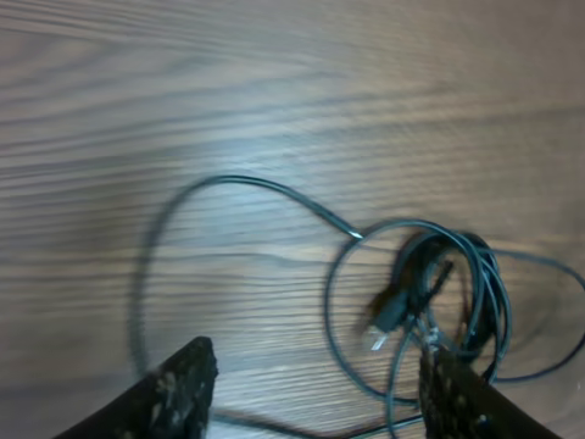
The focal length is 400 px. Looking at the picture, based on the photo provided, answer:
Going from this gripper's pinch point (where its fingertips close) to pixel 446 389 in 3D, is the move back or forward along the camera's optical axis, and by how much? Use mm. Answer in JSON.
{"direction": "back", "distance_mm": 22}

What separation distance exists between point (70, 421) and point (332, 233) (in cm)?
19.4

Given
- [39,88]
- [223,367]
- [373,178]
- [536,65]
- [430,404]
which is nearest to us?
[430,404]

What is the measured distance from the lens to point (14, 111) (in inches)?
8.96

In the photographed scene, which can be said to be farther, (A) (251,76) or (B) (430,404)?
(A) (251,76)

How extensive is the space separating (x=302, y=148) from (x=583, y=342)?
31.7cm

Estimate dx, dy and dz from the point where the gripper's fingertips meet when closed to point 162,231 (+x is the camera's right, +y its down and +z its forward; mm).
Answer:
(-85, -27, 154)

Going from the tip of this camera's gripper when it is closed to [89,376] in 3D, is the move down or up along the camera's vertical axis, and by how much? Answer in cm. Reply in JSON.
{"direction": "down", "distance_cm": 5.8}

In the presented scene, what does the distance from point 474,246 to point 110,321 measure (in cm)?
25.9

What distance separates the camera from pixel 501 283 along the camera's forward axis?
1.009ft

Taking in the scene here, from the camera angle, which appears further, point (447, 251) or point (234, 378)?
point (447, 251)

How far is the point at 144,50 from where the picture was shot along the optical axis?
0.798 ft

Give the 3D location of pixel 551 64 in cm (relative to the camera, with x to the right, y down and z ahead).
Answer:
(22.5, -13.5, 32.4)

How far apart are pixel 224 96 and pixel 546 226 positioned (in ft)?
0.940

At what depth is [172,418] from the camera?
72mm

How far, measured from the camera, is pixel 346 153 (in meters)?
0.278

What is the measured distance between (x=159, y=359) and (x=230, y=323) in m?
0.047

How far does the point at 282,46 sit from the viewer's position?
0.867ft

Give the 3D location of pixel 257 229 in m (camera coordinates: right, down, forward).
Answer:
(-0.022, 0.007, 0.263)

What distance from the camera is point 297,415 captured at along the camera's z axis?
274 millimetres

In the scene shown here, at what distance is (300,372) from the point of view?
274 mm

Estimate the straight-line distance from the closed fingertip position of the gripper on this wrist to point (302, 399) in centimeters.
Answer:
20.2

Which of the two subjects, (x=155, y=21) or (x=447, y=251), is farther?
(x=447, y=251)

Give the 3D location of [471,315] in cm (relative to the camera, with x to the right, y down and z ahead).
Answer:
(14.3, 7.7, 30.6)

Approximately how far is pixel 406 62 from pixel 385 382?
0.785 ft

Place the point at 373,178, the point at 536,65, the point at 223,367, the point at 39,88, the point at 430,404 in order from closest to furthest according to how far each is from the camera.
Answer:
the point at 430,404 < the point at 39,88 < the point at 223,367 < the point at 373,178 < the point at 536,65

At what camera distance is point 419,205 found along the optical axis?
0.295 m
